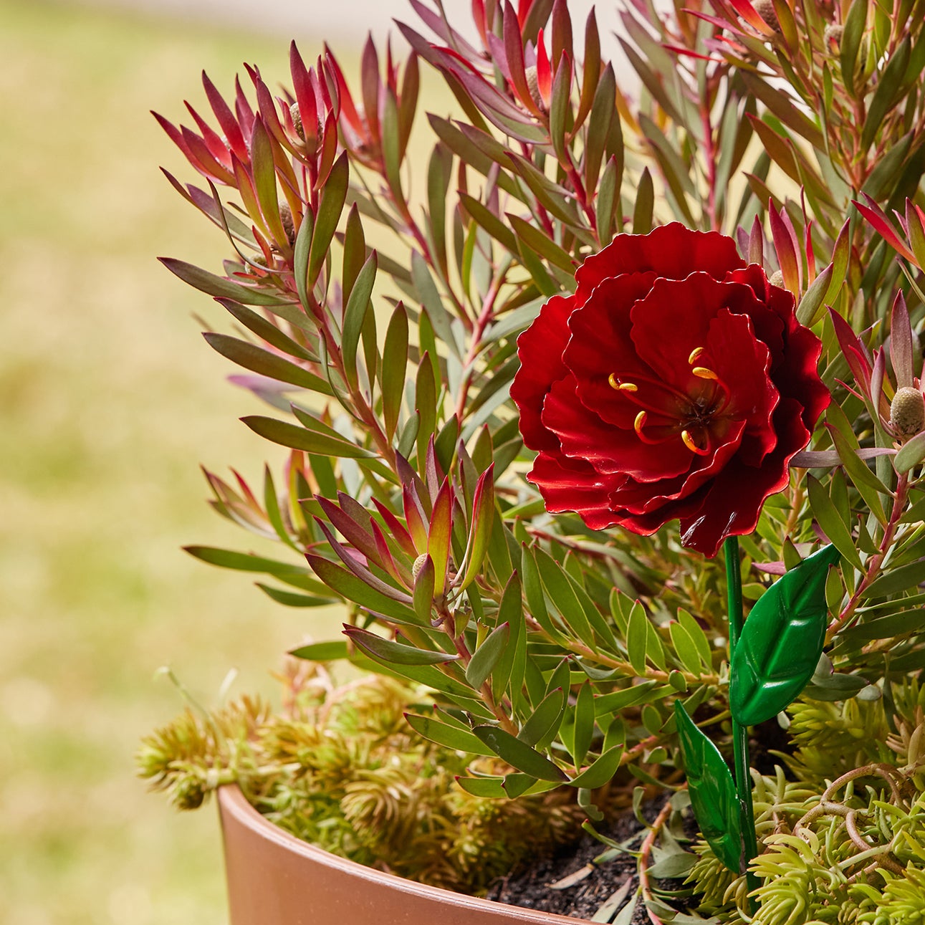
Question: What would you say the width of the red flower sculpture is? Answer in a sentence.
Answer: Edge to edge, the red flower sculpture spans 107 millimetres.

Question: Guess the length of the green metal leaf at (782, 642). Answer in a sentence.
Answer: The longest measurement of the green metal leaf at (782, 642) is around 71 millimetres.

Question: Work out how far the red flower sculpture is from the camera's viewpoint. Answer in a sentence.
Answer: The scene depth at the red flower sculpture is 649 millimetres.

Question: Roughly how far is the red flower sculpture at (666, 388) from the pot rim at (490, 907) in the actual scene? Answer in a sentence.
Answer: The red flower sculpture at (666, 388) and the pot rim at (490, 907) are 199 millimetres apart.

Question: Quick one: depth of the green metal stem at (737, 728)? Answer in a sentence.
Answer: In camera coordinates, the green metal stem at (737, 728) has a depth of 677 millimetres.

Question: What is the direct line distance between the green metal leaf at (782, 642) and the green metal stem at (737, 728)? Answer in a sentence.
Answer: Taking depth into account, the green metal leaf at (782, 642) and the green metal stem at (737, 728) are 49 millimetres apart.

